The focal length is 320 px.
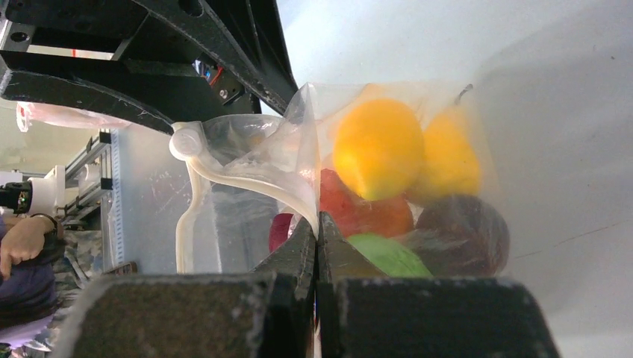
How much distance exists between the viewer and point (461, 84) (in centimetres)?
31.3

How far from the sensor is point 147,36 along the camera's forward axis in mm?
165

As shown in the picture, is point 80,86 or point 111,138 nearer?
point 80,86

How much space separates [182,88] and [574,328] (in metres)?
0.331

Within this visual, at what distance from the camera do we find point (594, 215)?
24.5 cm

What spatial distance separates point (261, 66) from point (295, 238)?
9.6 cm

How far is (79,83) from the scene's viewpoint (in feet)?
0.479

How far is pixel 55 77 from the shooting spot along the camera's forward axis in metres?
0.139

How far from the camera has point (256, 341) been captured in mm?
31

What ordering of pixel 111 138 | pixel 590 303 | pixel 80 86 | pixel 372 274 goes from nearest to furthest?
pixel 372 274 → pixel 80 86 → pixel 590 303 → pixel 111 138

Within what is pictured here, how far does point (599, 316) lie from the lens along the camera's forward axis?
239mm

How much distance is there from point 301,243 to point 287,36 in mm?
435

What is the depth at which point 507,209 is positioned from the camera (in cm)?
28.0

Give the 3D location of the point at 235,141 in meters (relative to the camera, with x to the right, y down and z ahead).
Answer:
(-0.051, -0.024, 0.195)

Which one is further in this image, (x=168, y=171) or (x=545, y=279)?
(x=168, y=171)

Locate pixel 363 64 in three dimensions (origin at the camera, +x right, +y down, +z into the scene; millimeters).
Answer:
(53, -139, 383)

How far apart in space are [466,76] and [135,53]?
28.2 cm

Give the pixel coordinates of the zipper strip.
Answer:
(245, 183)
